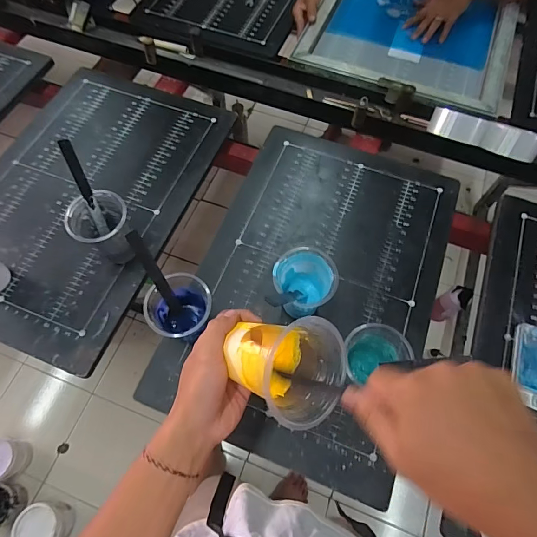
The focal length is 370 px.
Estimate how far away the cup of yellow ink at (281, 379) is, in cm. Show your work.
Endpoints: (227, 373), (346, 373)
True span ≈ 10.9 cm
Apparent span = 346 - 227 = 119 px
Distance from the camera = focal length * true span / apparent span = 370 * 10.9 / 119 = 33.9 cm
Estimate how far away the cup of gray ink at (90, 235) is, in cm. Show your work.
Endpoints: (111, 191), (111, 261)
True span ≈ 11.5 cm
Apparent span = 261 - 191 = 70 px
Distance from the camera = focal length * true span / apparent span = 370 * 11.5 / 70 = 60.8 cm
